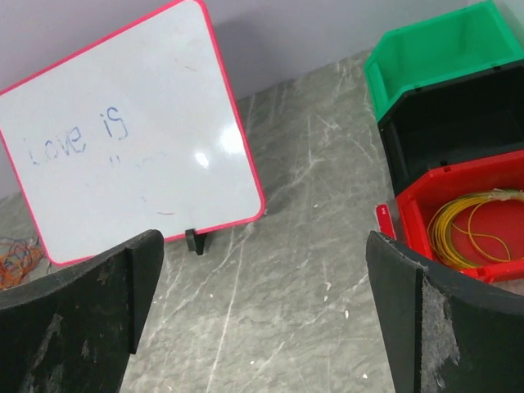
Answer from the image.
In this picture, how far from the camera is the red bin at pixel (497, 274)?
~317mm
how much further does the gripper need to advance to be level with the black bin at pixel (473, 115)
~308mm
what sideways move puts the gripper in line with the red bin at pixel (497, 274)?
right by 203mm
